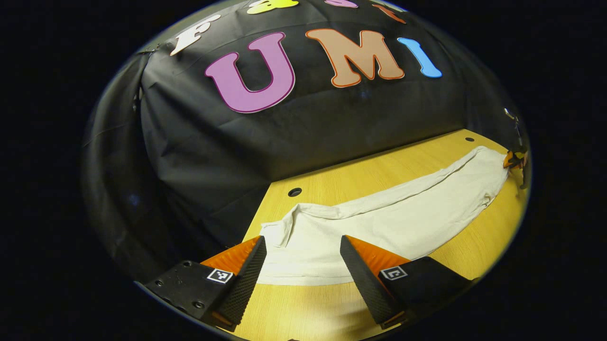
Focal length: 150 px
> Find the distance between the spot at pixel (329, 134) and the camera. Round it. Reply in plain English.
I'd estimate 0.51 m.
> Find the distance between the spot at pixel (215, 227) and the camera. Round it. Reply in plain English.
I'd estimate 0.61 m.
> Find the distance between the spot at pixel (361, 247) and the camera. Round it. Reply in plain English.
I'd estimate 0.10 m.
